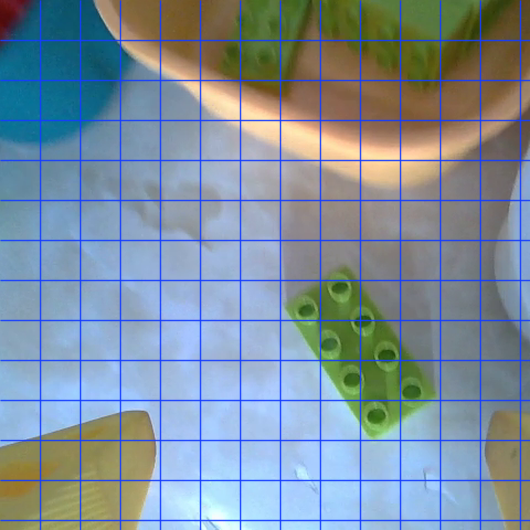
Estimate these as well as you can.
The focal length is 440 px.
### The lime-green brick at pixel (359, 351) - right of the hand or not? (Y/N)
Y.

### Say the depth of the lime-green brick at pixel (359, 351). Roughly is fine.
Around 7 inches.

